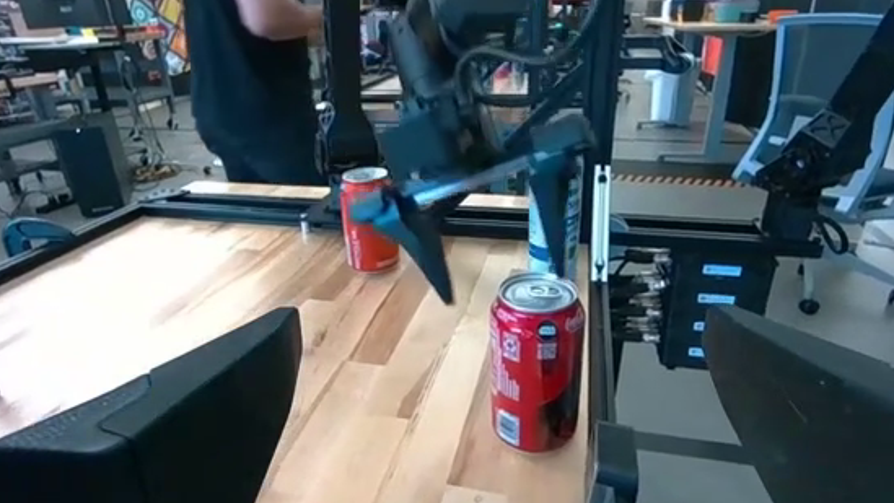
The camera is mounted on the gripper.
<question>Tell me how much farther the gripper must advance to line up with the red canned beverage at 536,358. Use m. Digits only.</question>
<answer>0.210</answer>
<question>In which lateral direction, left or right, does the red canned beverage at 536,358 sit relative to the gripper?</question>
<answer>right</answer>
